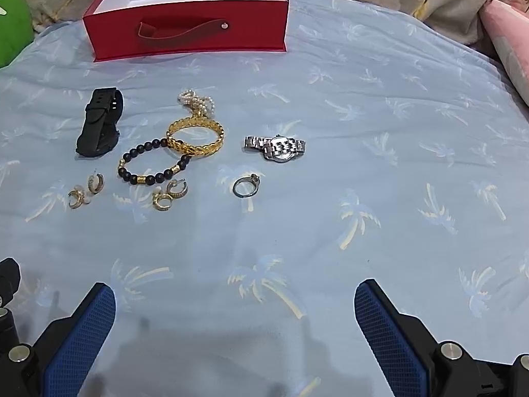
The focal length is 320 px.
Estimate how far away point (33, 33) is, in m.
0.604
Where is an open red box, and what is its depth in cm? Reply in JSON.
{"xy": [188, 24], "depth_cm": 42.7}
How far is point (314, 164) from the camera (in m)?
0.285
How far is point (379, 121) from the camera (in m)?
0.340
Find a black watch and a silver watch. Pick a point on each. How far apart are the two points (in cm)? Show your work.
Black watch: at (101, 123), depth ≈ 29.5 cm
Silver watch: at (275, 147), depth ≈ 28.9 cm
Difference in the image plane ≈ 17.5 cm
Depth difference = 29.5 - 28.9 = 0.6 cm
Total distance = √(difference in the image plane² + depth difference²) = √(17.5² + 0.6²) = 17.5 cm
